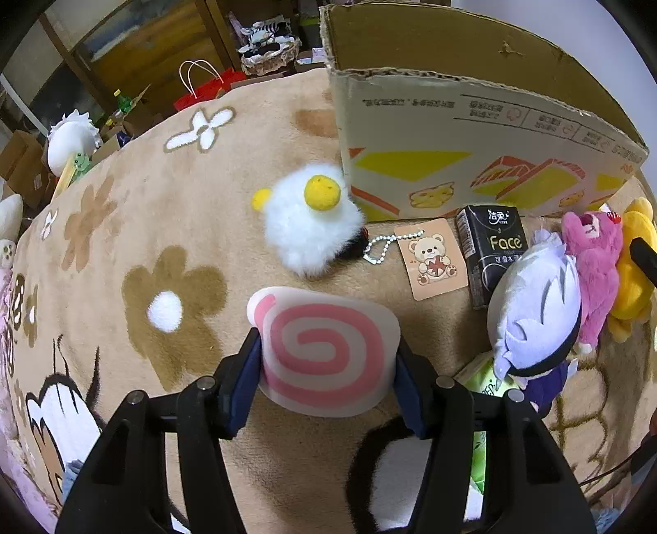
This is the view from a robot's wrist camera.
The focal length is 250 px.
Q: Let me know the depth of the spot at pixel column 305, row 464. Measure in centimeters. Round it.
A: 12 cm.
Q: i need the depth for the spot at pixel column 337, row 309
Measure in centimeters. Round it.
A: 10 cm.
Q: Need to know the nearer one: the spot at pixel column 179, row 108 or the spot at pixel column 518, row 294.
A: The spot at pixel column 518, row 294.
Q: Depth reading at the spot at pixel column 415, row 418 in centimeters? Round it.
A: 7 cm.
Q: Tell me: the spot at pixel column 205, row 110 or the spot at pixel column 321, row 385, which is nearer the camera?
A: The spot at pixel column 321, row 385.
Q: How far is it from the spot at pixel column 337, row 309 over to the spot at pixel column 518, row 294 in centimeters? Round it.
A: 8 cm.
